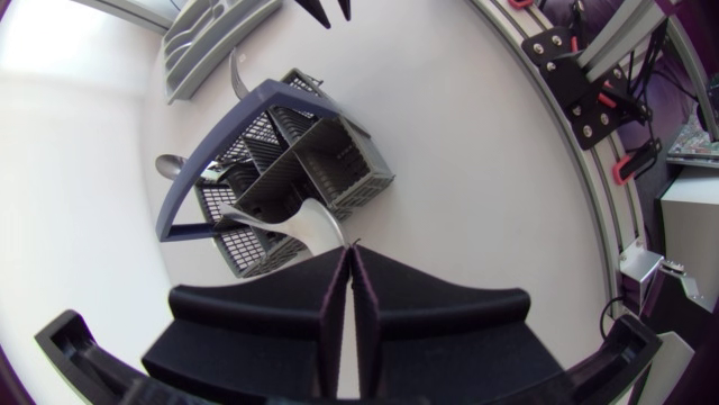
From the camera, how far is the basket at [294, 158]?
27.6 centimeters
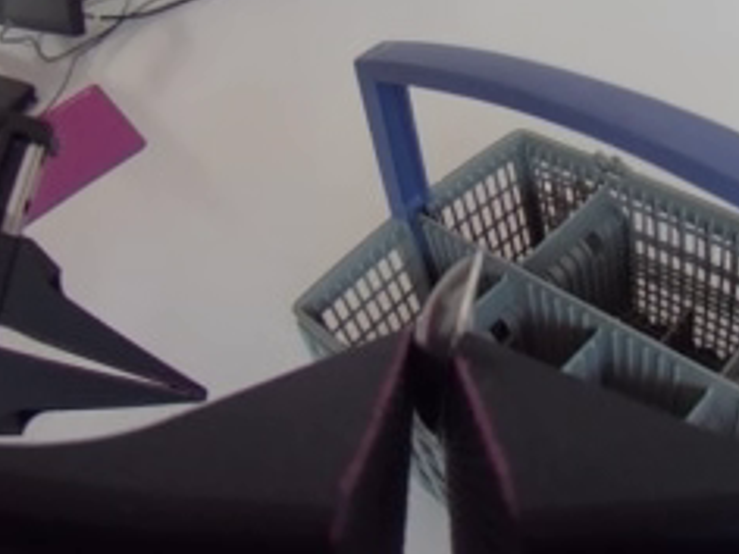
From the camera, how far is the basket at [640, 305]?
34.1 centimeters
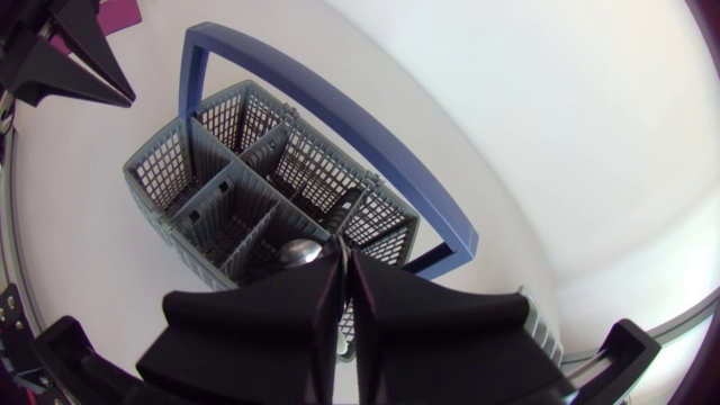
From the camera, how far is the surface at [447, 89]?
59.8 centimeters
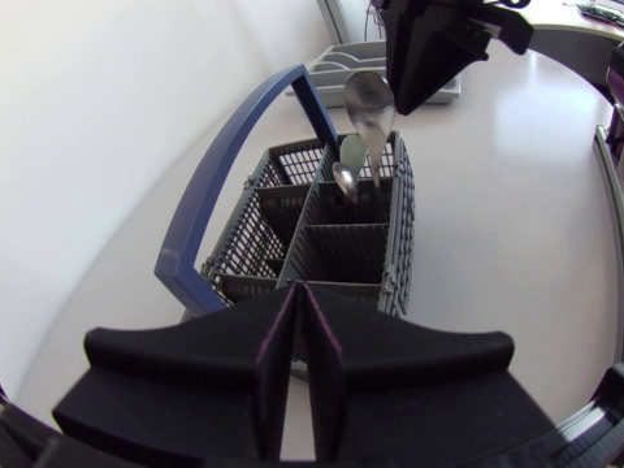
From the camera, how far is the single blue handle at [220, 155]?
14.2 centimeters
